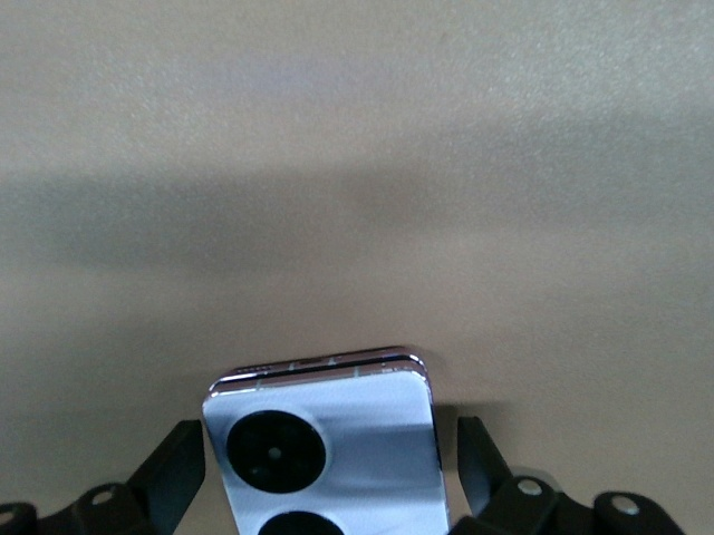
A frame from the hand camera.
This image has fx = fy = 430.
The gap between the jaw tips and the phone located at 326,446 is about 1.1 in.
